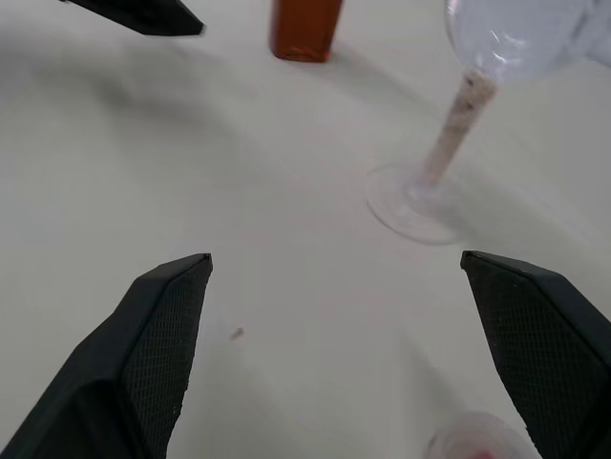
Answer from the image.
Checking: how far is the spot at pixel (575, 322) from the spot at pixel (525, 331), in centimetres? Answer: 1.2 cm.
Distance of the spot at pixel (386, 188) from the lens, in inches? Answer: 8.8 in.
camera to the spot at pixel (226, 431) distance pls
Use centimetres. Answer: 9.9 cm.
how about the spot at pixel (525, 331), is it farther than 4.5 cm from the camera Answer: Yes.
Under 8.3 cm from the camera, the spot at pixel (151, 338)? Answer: Yes.
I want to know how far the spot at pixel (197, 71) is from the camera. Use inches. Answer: 10.7 in.
